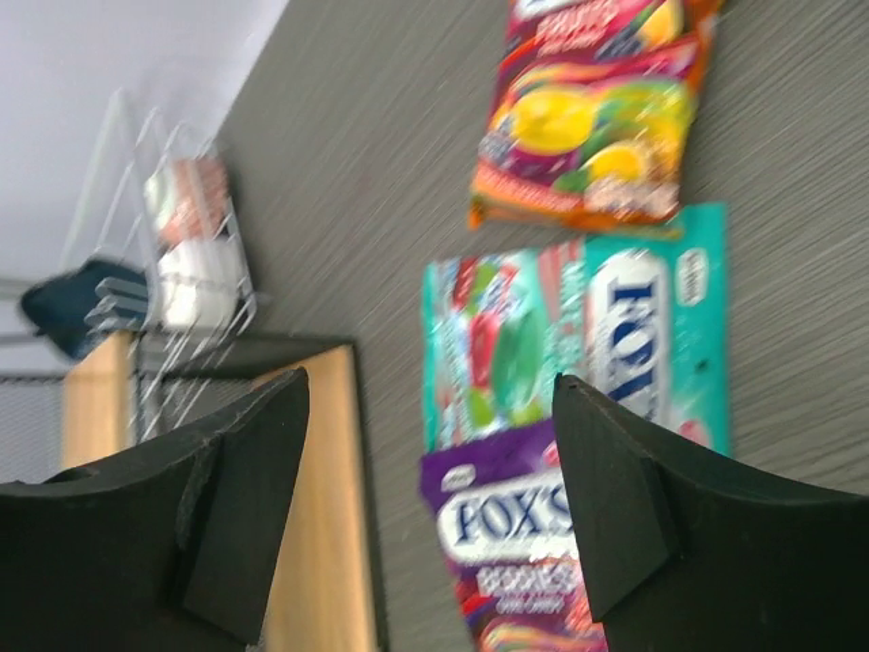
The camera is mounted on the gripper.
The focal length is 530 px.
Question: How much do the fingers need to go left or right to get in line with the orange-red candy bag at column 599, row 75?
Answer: 7.4 cm to the right

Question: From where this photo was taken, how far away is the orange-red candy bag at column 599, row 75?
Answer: About 23.2 cm

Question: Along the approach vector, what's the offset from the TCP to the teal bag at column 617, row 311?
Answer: About 7.6 cm

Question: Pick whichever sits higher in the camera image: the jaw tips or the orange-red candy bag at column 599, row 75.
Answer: The orange-red candy bag at column 599, row 75

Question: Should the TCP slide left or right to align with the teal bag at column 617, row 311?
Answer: Right

